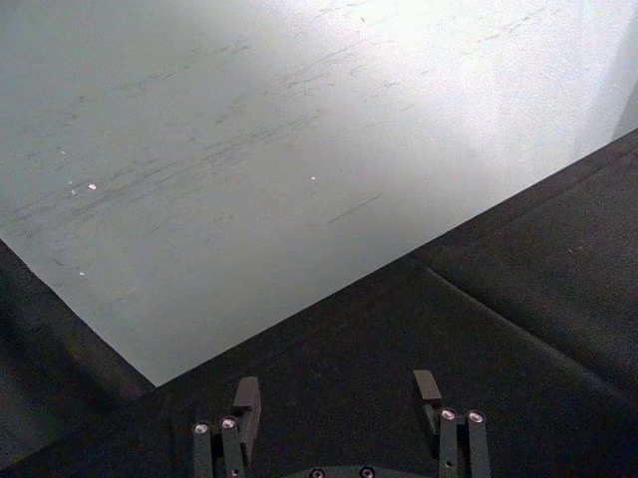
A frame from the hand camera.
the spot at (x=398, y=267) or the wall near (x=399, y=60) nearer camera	The spot at (x=398, y=267).
